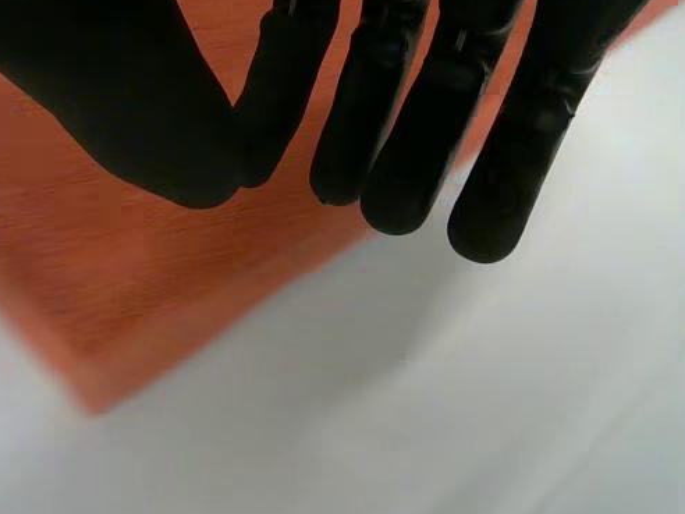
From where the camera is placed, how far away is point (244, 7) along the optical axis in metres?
0.234

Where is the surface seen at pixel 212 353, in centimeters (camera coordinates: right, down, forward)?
(-4.5, 3.3, 18.7)

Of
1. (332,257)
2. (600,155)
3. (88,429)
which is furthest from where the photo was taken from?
(600,155)

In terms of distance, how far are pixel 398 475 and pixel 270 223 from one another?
101mm

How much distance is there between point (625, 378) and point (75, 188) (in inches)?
8.89

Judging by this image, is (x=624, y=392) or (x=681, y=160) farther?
(x=681, y=160)

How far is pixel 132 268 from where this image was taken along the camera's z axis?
0.189 m

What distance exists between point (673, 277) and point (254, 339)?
19.0cm

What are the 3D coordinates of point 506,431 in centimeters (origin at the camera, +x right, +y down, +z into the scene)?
(6.0, 6.4, 20.6)

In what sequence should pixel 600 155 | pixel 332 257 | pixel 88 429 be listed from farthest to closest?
1. pixel 600 155
2. pixel 332 257
3. pixel 88 429

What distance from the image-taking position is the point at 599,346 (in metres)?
0.229

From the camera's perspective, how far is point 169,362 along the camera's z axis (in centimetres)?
18.3

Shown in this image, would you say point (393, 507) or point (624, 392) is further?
point (624, 392)

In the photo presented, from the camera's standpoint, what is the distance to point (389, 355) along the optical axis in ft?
0.666

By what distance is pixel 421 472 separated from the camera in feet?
0.642

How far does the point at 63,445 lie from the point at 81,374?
0.022 meters

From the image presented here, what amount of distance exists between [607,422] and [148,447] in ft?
0.562

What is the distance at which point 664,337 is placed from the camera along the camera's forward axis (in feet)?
0.786

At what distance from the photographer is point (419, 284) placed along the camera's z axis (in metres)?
0.214

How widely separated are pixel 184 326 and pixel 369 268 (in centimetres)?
7.1

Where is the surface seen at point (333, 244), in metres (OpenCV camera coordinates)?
(-0.004, -0.005, 0.208)

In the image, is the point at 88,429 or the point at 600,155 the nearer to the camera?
the point at 88,429

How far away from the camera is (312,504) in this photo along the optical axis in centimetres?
18.4
